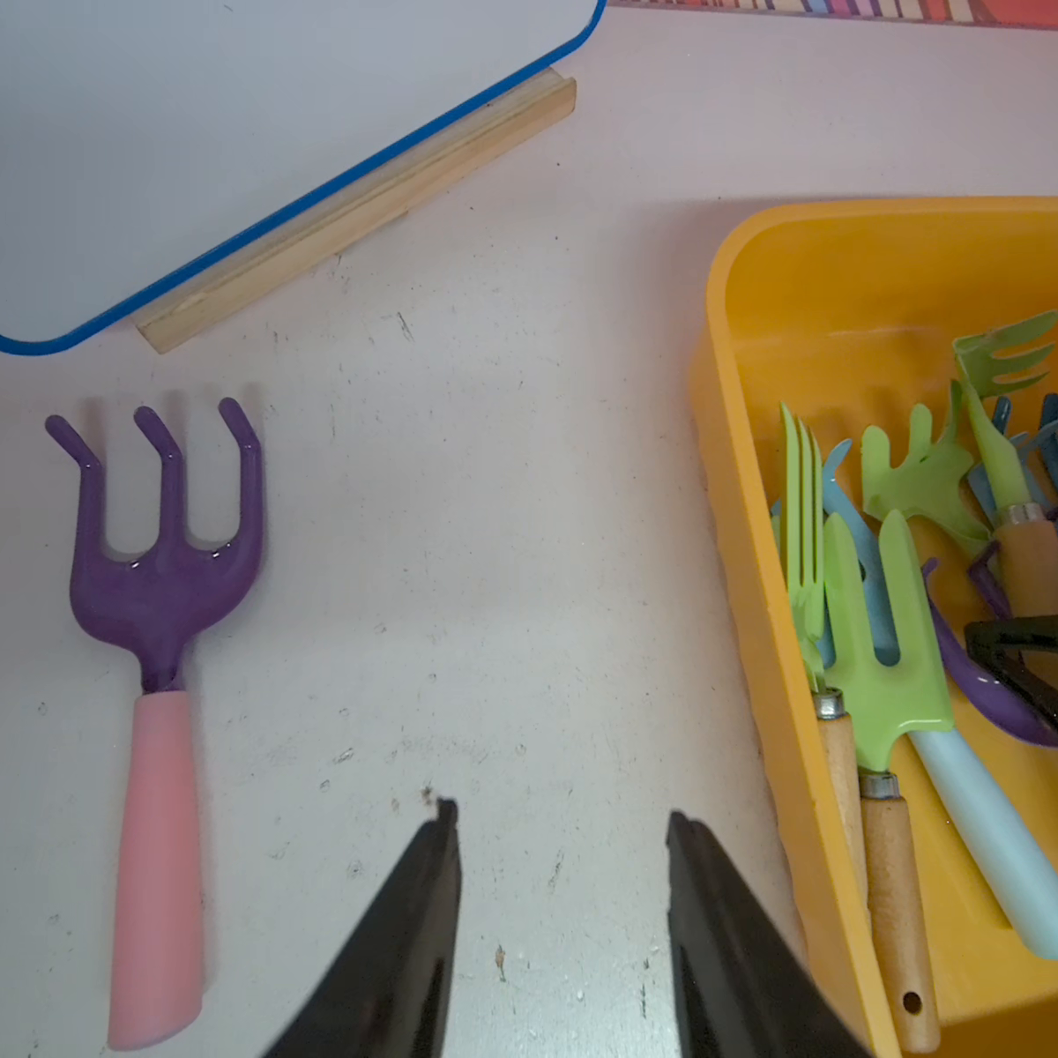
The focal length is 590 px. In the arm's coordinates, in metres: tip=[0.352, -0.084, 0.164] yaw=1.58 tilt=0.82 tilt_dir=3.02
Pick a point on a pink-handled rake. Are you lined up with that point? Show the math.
Pink-handled rake: pixel (164, 585)
Where the gripper would land if lowered vertically: (507, 788)
Gap right in the image ~ -0.137 m
Gap up in the image ~ 0.071 m
Image right, in the arm's axes = (cos(yaw), sin(yaw)) = (cos(1.58), sin(1.58)) = (-0.009, 1.000)
Image up, in the arm's axes = (-sin(yaw), cos(yaw)) = (-1.000, -0.009)
Move = gap right * image right + gap up * image up = -0.137 * (-0.009, 1.000) + 0.071 * (-1.000, -0.009) = (-0.070, -0.138) m
New position = tip + move = (0.352, -0.084) + (-0.070, -0.138) = (0.282, -0.222) m
Length of the move = sqrt((-0.070)**2 + (-0.138)**2) = 0.155 m
Lined up (within 0.02 m)? 0.155 >= 0.02, so no
